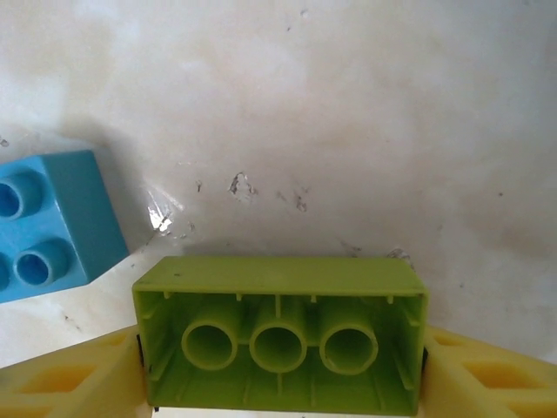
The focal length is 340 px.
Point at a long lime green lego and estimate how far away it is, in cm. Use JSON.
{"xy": [310, 334], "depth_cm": 8.0}
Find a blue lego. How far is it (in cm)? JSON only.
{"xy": [61, 235], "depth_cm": 7.8}
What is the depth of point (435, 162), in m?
0.086
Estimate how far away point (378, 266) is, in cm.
8.2
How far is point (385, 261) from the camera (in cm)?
8.5
